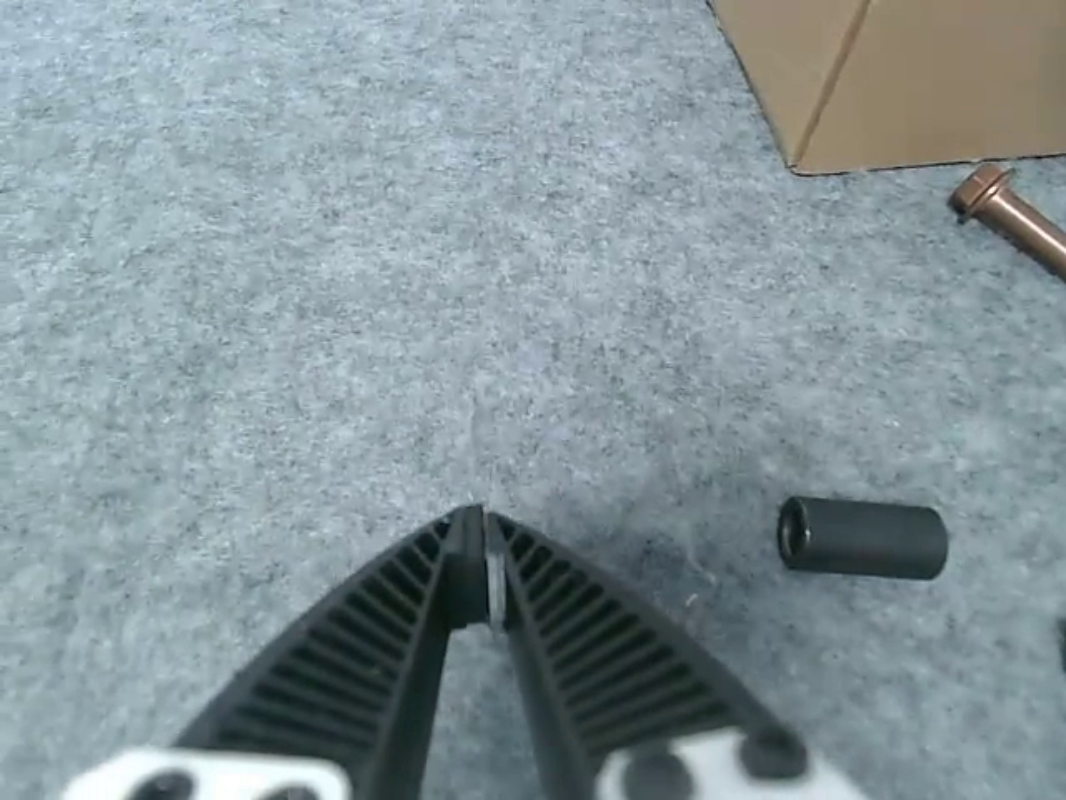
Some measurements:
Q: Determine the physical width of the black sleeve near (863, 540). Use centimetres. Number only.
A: 1.7
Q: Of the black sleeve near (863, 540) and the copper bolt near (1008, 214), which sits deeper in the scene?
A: copper bolt
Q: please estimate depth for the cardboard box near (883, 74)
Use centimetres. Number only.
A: 22.6
